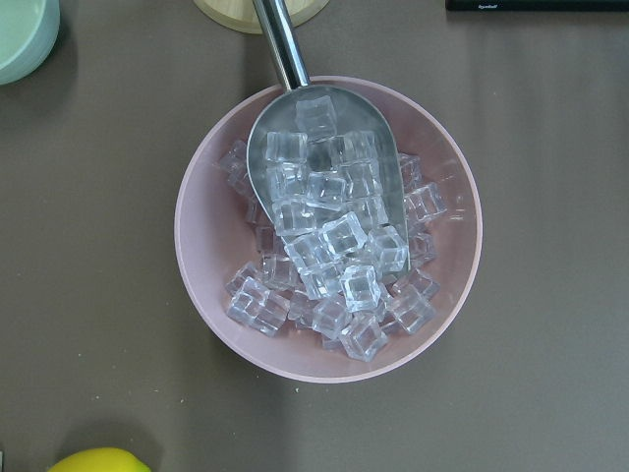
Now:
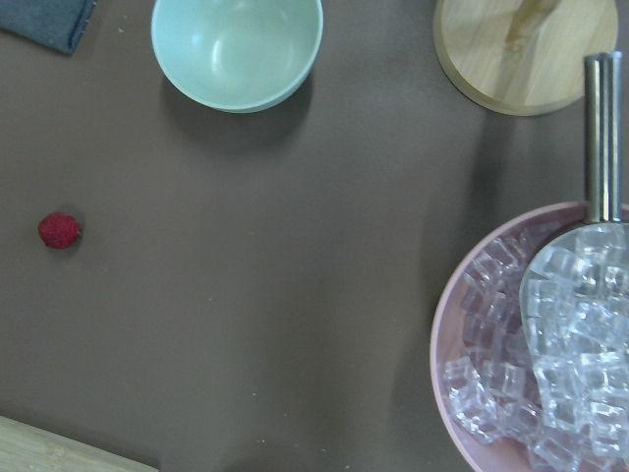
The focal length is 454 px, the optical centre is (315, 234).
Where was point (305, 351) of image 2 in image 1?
[120, 301]
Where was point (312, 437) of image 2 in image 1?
[143, 381]
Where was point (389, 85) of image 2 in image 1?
[149, 30]
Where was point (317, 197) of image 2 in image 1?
[102, 150]
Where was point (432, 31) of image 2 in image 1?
out of view
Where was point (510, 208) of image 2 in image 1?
hidden
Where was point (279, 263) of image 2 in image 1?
[78, 222]
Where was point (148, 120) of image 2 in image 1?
out of view
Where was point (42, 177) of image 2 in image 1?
out of view
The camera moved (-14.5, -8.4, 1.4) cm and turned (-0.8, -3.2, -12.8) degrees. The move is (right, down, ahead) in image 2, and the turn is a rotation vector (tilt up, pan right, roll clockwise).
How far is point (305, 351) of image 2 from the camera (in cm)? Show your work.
Same point in image 1: (120, 301)
Lens distortion: small
Corrected for the turn = (120, 301) rotated by (0.8, 3.2, 12.8) degrees = (140, 252)
Parallax in x = 140 - 305 = -165 px
Pixels from centre = 140 - 315 = -175 px
Depth = (focal length * move right - pixels from centre * move ahead) / parallax = (454 * (-14.5) - (-175) * 1.4) / (-165) = (-6583 - (-245)) / (-165) = -6338 / (-165) = 38.4 cm
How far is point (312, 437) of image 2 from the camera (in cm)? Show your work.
Same point in image 1: (143, 381)
Lens distortion: small
Corrected for the turn = (143, 381) rotated by (0.8, 3.2, 12.8) degrees = (145, 333)
Parallax in x = 145 - 312 = -167 px
Pixels from centre = 145 - 315 = -170 px
Depth = (focal length * move right - pixels from centre * move ahead) / parallax = (454 * (-14.5) - (-170) * 1.4) / (-167) = (-6583 - (-238)) / (-167) = -6345 / (-167) = 38.0 cm
